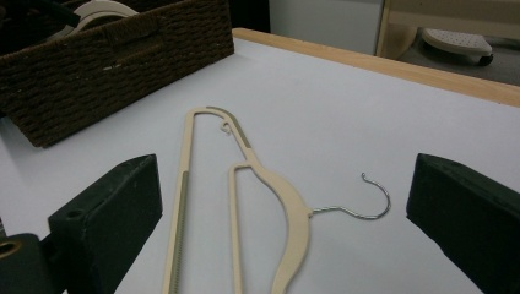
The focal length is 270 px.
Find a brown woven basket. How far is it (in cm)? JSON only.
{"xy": [72, 77], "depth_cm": 36.1}
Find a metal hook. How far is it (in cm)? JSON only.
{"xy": [369, 217], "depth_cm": 23.8}
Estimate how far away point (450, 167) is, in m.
0.080
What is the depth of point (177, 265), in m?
0.221
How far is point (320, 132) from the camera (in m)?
0.333
